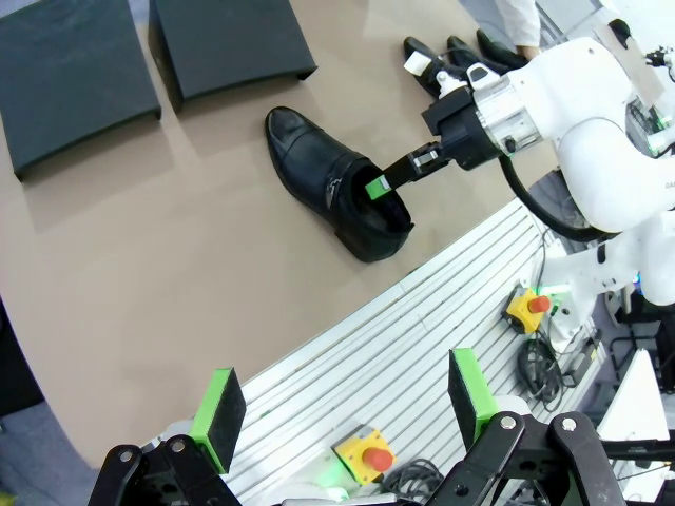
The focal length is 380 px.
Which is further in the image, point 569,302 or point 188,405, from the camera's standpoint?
point 569,302

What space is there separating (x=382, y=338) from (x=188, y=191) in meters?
0.42

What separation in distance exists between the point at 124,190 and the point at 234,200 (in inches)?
5.99

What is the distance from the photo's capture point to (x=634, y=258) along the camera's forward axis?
2.096 ft

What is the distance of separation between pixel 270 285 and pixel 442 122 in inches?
11.65

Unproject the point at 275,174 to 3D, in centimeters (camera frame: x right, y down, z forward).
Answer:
(-9.1, -12.2, 53.9)

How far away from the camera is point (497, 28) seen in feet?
8.59

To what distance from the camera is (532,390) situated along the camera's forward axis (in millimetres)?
773

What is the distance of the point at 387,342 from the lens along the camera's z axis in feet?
2.29

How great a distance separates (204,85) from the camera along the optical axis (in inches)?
17.97

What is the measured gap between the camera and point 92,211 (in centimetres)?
42.3

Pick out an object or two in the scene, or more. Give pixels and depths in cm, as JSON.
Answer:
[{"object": "stand", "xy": [75, 78], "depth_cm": 36.5}]

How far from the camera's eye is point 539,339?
83.0cm

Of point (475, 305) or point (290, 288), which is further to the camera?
point (475, 305)

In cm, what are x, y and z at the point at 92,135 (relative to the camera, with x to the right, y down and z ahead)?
(-30.2, -15.2, 38.6)

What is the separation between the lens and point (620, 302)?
2255 millimetres

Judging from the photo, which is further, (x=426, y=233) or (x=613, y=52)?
(x=613, y=52)

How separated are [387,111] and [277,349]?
0.45m
